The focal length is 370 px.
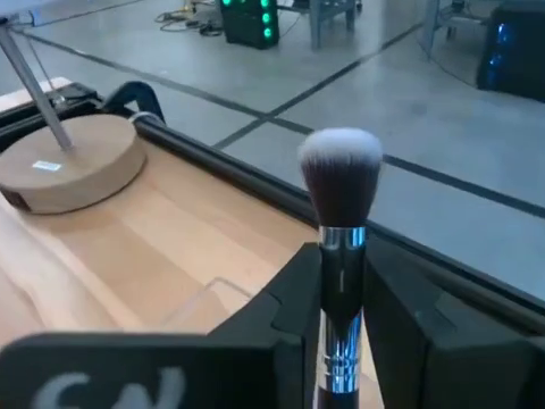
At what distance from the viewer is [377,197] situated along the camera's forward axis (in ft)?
5.136

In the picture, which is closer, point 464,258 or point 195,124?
point 464,258

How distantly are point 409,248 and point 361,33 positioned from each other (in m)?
3.435

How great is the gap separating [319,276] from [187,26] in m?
4.120

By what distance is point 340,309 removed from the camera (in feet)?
0.307

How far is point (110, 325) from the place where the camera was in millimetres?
271

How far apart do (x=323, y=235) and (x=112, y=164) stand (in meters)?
0.335

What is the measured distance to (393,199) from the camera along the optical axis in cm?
154.5

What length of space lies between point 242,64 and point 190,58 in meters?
0.495

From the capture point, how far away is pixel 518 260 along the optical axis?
1.237m

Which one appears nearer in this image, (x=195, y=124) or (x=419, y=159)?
(x=419, y=159)

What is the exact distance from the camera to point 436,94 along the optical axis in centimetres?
224.0

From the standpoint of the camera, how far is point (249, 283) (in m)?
0.285

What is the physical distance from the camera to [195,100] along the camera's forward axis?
2.419m

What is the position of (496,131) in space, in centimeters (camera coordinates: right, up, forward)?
(120.7, 39.5, 188.3)

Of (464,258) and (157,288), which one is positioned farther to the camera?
(464,258)

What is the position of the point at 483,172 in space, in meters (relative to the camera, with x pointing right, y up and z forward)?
(0.977, 0.150, 1.630)

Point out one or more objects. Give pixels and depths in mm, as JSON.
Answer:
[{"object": "silver ferrule", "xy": [342, 245], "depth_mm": 93}, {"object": "makeup brush", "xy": [338, 170], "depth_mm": 88}]
